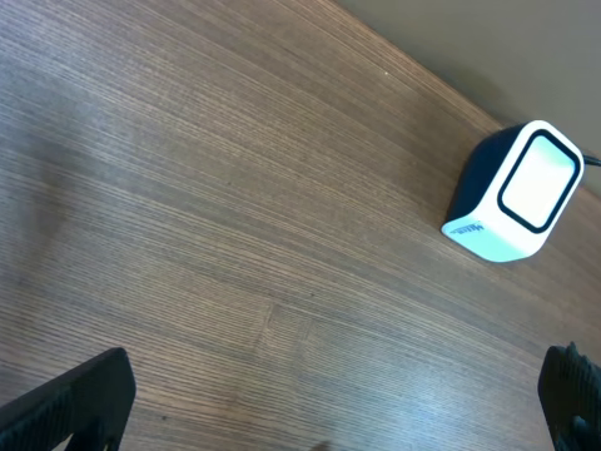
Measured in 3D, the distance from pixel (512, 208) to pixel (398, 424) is 226mm.
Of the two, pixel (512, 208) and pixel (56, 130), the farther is pixel (512, 208).
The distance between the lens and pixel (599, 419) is 70mm.
